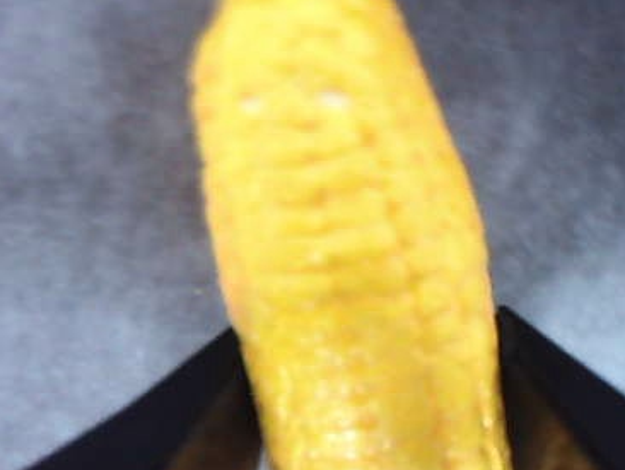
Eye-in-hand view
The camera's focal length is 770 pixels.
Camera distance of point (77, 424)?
12 centimeters.

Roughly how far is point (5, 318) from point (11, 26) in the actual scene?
5 centimeters.

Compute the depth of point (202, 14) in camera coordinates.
13 centimeters.

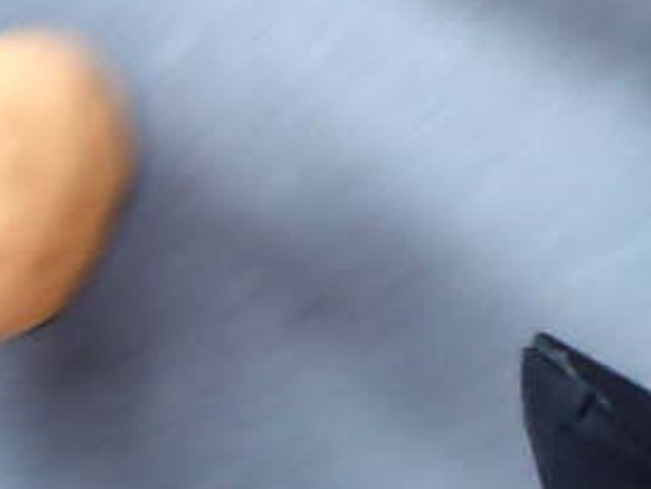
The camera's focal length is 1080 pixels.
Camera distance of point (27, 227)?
30 centimeters.

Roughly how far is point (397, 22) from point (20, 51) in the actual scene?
12 centimeters.

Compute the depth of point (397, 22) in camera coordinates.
35 centimeters.

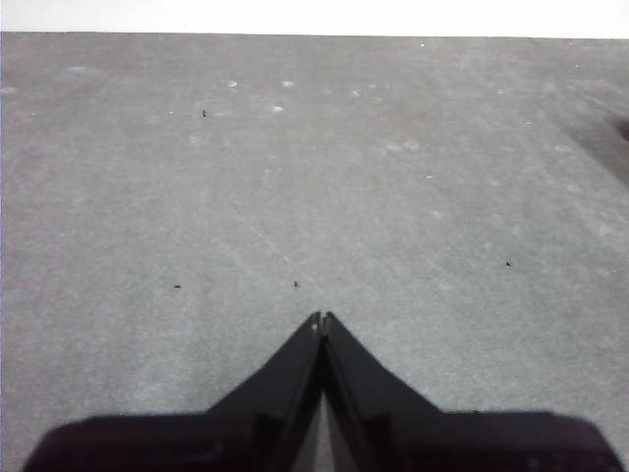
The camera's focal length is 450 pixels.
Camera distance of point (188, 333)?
25 centimeters.

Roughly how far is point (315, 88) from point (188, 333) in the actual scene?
37 centimeters.

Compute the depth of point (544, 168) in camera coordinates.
42 centimeters.

